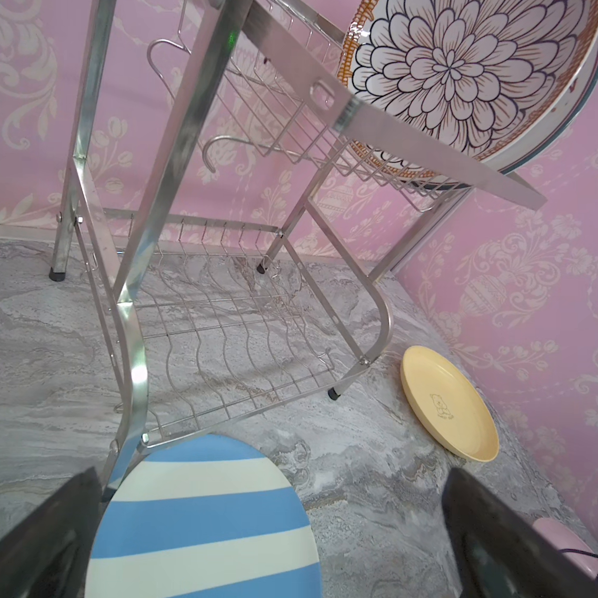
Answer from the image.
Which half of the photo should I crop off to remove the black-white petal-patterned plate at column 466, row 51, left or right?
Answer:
Right
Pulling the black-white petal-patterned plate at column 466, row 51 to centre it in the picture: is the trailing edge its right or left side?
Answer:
Right
